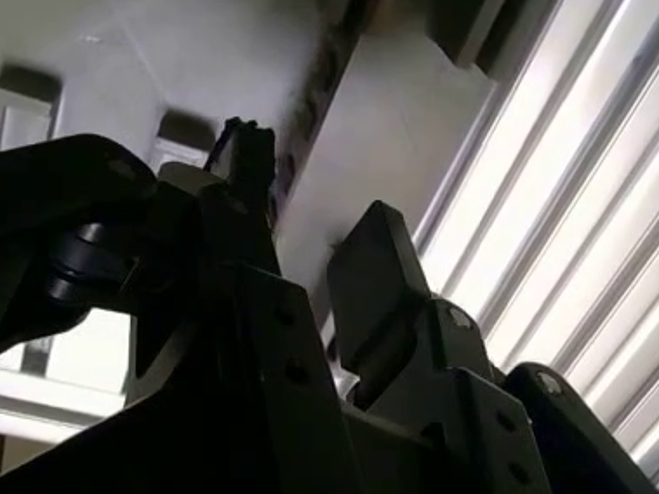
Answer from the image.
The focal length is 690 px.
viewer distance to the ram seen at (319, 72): 19.4 cm
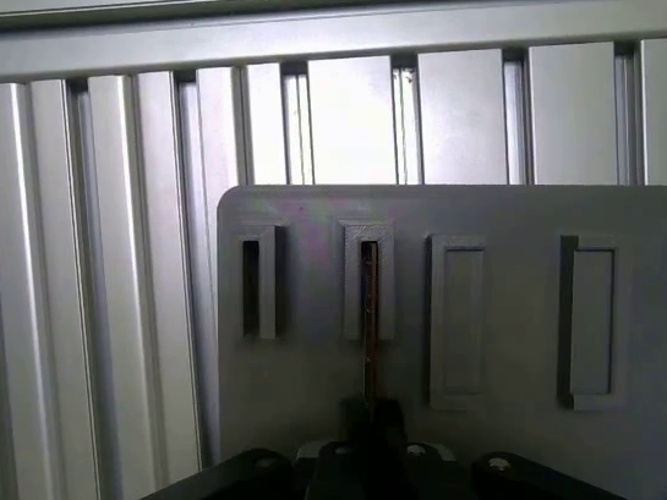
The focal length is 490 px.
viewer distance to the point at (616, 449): 16.6 cm
